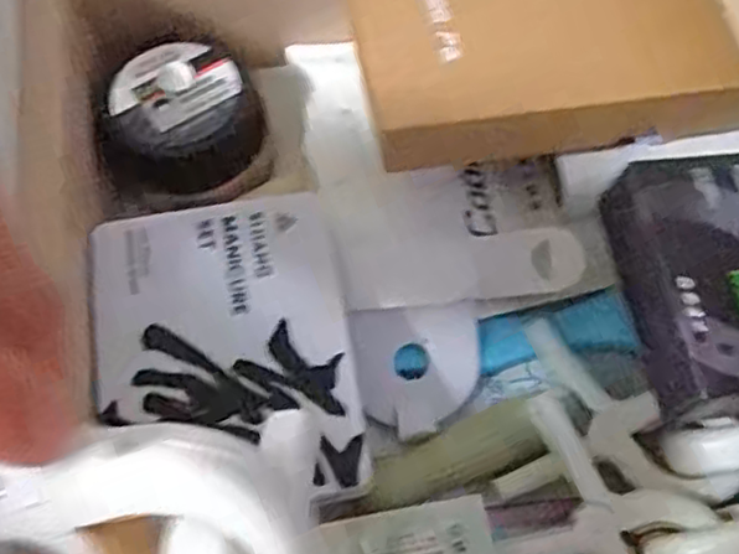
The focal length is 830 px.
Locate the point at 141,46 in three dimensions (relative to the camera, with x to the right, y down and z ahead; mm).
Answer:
(-98, -100, 360)

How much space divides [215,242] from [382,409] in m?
0.093

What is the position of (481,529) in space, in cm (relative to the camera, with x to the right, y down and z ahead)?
(3.8, 8.6, 28.3)

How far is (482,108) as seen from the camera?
0.977 ft

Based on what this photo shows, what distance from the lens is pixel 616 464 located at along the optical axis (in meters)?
0.309

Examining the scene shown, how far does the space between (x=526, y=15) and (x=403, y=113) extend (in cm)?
6.9

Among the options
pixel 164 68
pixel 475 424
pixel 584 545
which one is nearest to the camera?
pixel 584 545

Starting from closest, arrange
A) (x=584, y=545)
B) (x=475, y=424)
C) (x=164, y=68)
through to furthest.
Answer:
1. (x=584, y=545)
2. (x=475, y=424)
3. (x=164, y=68)

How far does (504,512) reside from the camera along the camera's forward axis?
322mm

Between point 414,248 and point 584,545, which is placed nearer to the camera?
point 584,545

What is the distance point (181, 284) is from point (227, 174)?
68 millimetres

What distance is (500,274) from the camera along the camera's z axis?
33.3cm

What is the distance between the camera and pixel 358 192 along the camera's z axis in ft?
1.143

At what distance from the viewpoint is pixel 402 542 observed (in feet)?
0.916

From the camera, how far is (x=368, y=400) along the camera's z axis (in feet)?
1.086

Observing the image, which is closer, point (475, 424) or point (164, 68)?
point (475, 424)

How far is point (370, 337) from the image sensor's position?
1.084 ft

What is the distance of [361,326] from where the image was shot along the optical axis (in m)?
0.329

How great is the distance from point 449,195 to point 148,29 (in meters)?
0.149

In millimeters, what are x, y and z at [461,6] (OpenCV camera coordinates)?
(36, -105, 320)

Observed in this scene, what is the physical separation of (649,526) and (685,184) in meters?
0.122

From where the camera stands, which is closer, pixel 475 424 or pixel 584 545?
pixel 584 545

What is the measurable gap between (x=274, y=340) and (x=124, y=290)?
2.33 inches
